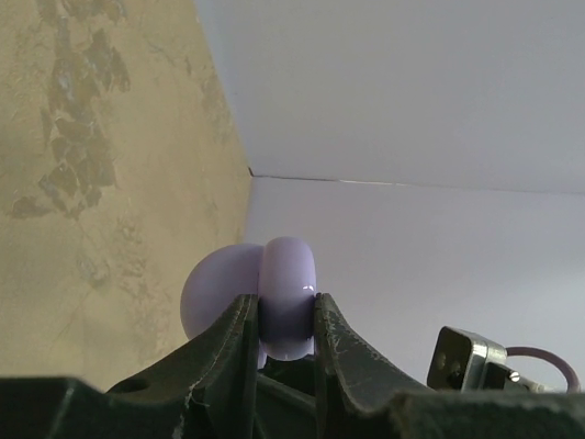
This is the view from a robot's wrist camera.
1. Tell me how far into the scene the point at x=53, y=4 sits, measured from the camera.
277 millimetres.
2. Which would the camera see as farther away: the point at x=66, y=327 or the point at x=362, y=375?
The point at x=66, y=327.
3. hey which is further back, the point at x=373, y=400 or the point at x=190, y=56
The point at x=190, y=56.
4. If I drew a straight line from the point at x=66, y=327 to the point at x=201, y=267, how long would it be?
199 millimetres.
5. The point at x=484, y=227 is how far from the camera?
880 millimetres.
6. What distance is the point at x=201, y=267 from the camera at?
165 millimetres.
7. Could you tell me how far apart the point at x=53, y=4 and the point at x=362, y=375 really are?
306 millimetres.
